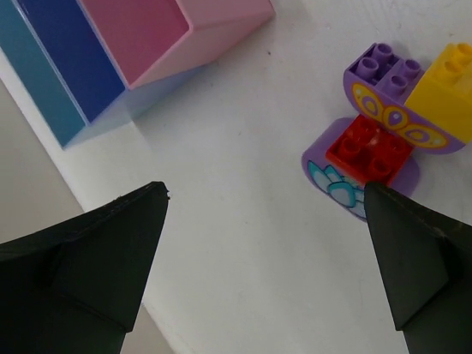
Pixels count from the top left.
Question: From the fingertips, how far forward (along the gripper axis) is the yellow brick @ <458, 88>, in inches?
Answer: Approximately 0.9 in

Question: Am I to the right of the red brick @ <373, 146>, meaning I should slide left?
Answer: No

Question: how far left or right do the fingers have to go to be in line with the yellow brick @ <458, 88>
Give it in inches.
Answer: 3.1 in to the right

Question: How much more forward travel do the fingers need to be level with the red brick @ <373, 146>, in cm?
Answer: Approximately 2.2 cm

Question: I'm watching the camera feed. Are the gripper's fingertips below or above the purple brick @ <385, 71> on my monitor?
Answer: Below

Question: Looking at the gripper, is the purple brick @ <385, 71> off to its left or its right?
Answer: Right

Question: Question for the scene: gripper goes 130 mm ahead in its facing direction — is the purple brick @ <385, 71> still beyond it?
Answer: No

